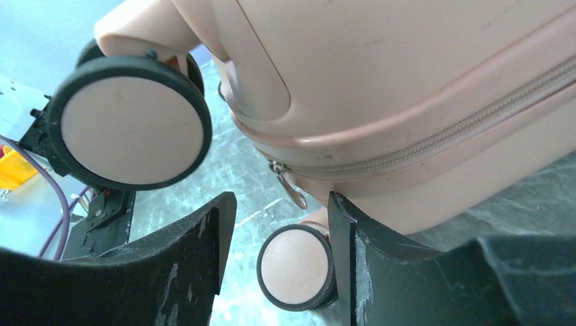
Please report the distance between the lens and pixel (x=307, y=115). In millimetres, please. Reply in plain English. In this image, the depth of pixel (x=307, y=115) is roughly 120 millimetres.
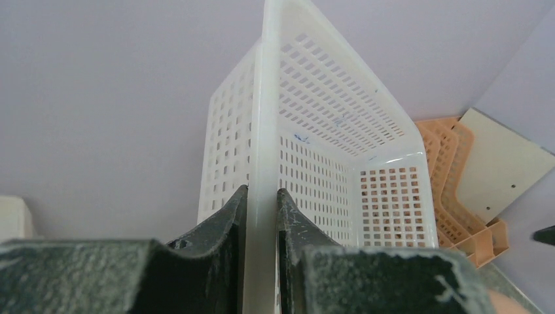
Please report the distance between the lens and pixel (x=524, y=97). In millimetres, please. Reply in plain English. In this image, the depth of pixel (x=524, y=97) is roughly 712 millimetres.
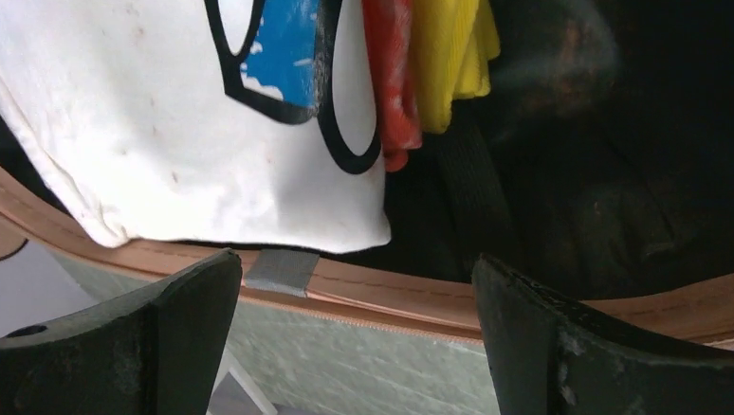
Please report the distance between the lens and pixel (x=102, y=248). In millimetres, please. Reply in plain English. In this image, the depth of pixel (x=102, y=248) is roughly 229 millimetres.
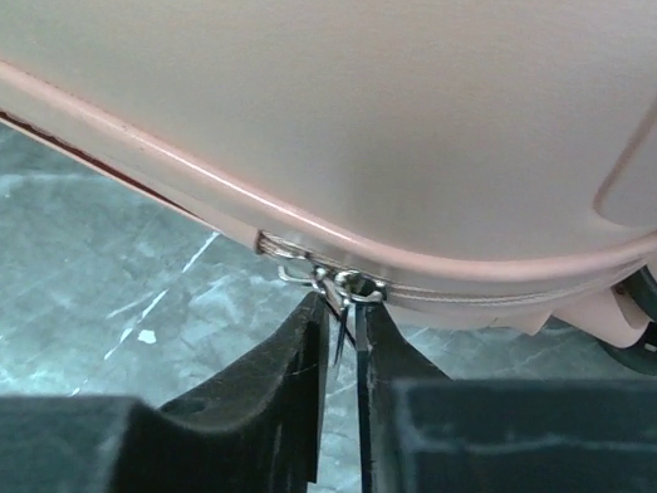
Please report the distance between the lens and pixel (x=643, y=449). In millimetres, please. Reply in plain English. In this image, the depth of pixel (x=643, y=449) is roughly 30 millimetres.
